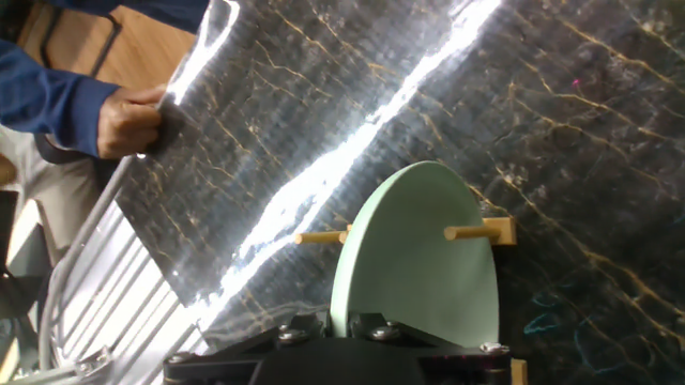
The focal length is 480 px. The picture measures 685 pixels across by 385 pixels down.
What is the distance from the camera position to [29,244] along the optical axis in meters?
0.984

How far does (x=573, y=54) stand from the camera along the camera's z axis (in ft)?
1.242

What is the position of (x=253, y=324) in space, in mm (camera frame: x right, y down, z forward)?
(-106, 156, 554)

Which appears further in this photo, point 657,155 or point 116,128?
point 116,128

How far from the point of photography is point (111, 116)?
593mm

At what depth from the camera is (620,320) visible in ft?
1.167

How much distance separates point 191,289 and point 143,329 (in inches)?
4.50

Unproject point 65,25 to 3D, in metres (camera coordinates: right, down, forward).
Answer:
(-1.351, -0.787, 2.344)

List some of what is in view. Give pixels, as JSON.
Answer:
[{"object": "dish", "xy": [416, 257]}]

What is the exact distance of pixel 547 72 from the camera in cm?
38.8

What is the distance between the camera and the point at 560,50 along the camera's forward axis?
0.383 metres

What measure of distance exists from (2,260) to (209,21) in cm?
68.2

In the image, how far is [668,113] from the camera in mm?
343

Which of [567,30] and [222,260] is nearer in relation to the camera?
[567,30]

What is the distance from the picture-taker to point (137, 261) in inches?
26.42

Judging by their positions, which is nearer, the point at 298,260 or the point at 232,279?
the point at 298,260

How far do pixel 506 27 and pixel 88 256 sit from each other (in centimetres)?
66.4

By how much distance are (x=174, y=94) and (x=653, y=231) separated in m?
0.547
